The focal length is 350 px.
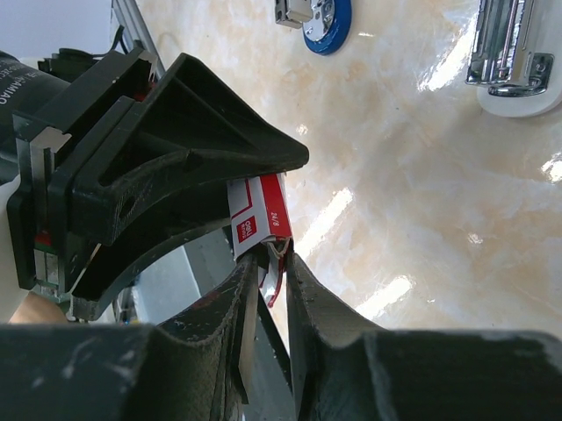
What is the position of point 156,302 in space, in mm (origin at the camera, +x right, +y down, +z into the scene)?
(-237, 170, 655)

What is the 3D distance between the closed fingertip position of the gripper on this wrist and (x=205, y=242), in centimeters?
28.4

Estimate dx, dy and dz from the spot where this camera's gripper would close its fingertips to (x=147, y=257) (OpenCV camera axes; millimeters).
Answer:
(-56, 0, 5)

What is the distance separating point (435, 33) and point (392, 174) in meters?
0.070

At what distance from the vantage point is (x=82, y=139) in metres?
0.108

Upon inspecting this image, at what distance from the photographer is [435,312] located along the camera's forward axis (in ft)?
0.583

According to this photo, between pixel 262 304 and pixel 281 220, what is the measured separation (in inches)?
8.03

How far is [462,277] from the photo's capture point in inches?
6.42

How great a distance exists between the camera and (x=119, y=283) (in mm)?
144

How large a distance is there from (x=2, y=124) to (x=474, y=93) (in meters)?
0.181

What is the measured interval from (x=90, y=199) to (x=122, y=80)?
0.065m

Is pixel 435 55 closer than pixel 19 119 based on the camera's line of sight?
No

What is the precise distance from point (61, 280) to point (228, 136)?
87 millimetres

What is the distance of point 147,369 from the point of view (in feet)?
0.105

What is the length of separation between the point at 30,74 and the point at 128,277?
0.087 metres

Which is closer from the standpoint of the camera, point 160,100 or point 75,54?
point 160,100

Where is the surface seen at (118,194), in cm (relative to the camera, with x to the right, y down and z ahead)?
(-4.5, -0.5, 9.4)

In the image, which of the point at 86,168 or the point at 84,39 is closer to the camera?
the point at 86,168

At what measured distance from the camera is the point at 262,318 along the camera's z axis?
33.3 cm

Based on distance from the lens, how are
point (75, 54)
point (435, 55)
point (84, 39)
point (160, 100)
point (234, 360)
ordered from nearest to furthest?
point (234, 360), point (160, 100), point (435, 55), point (75, 54), point (84, 39)

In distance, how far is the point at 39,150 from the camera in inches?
3.53

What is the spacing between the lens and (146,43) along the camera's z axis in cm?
52.2

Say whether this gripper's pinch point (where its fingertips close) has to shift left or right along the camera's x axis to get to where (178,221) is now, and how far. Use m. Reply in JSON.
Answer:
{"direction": "left", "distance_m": 0.046}

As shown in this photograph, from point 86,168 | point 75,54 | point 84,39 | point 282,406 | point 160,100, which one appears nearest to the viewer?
point 86,168

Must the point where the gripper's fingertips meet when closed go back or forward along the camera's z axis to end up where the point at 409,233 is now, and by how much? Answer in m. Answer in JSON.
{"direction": "forward", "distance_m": 0.035}

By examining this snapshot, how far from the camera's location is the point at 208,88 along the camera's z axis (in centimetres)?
16.2

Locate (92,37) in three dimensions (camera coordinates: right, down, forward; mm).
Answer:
(-401, -375, 724)
